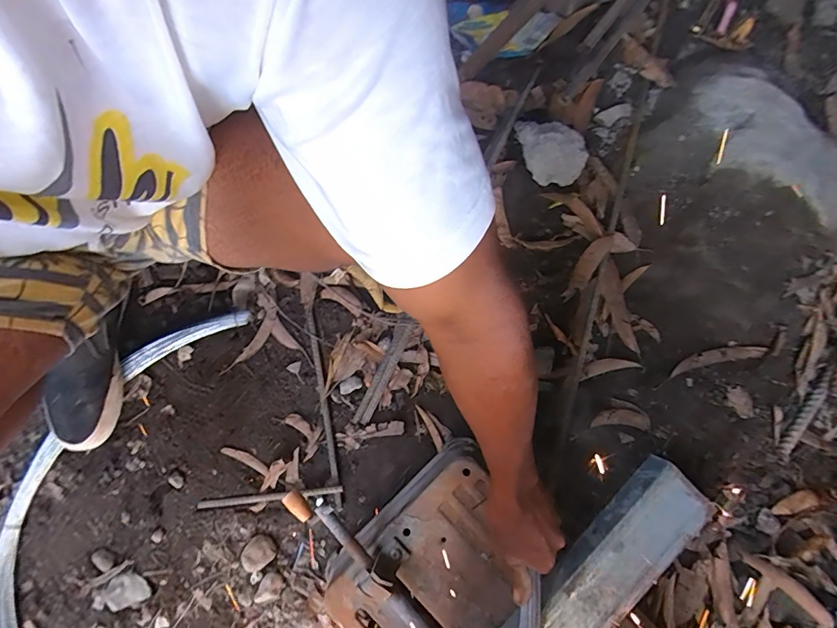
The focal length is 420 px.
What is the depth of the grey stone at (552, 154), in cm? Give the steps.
Edge pixels: (522, 154), (589, 155)
Physical size: about 10.4 cm
Size in pixels = sqrt((589 - 522)^2 + (155 - 154)^2) = 67 px
Distance = focal length * physical size / size in pixels = 420 * 10.4 / 67 = 65.2 cm
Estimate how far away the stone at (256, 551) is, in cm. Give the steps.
Edge pixels: (242, 567), (273, 539)
Physical size: about 5.9 cm
Size in pixels = sqrt((273 - 242)^2 + (567 - 539)^2) = 42 px
Distance = focal length * physical size / size in pixels = 420 * 5.9 / 42 = 59.0 cm
